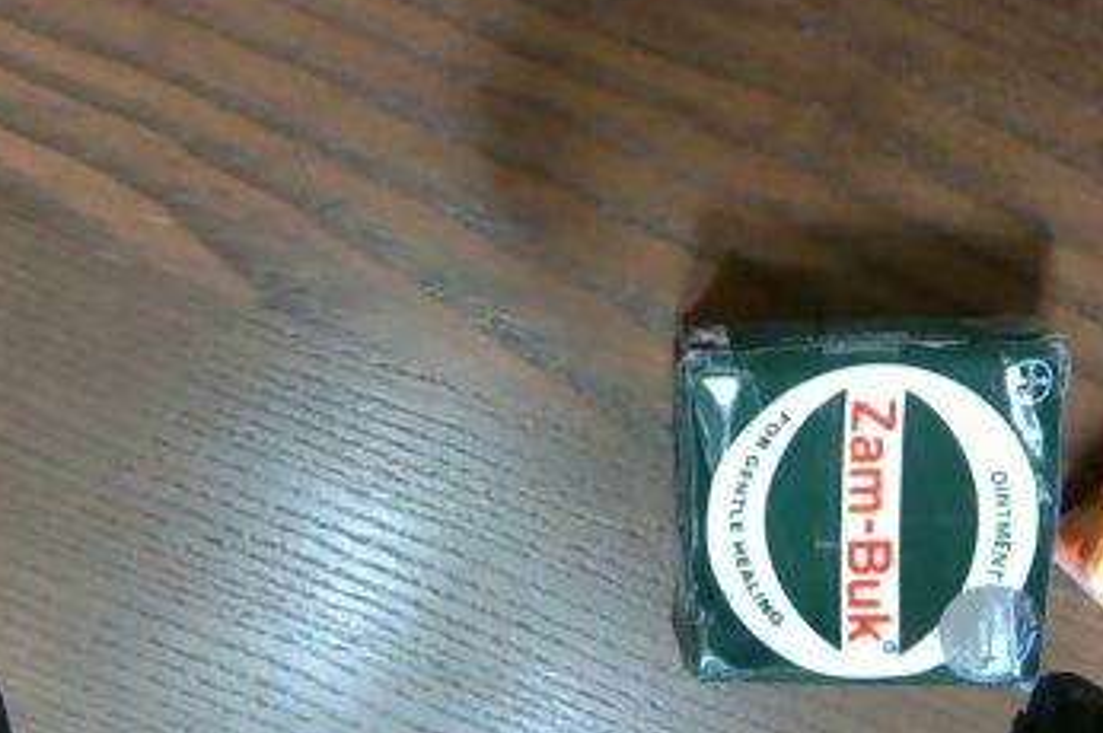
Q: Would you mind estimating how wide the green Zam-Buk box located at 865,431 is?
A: 6.2 centimeters.
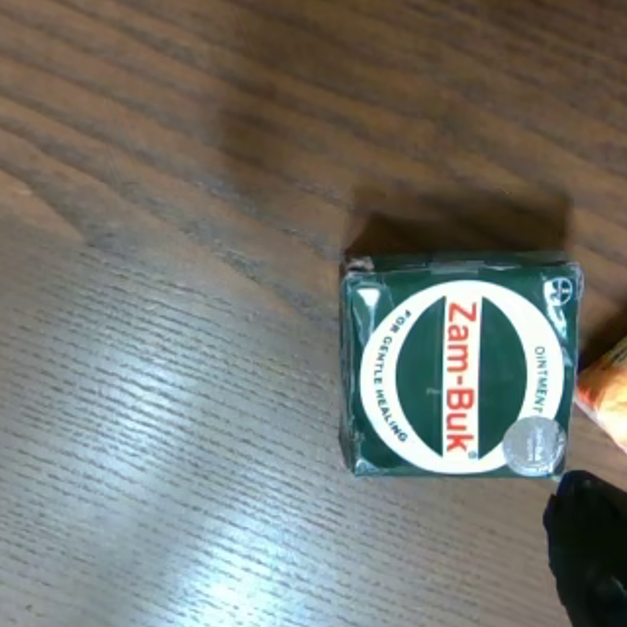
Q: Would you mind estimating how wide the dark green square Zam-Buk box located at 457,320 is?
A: 6.2 centimeters.
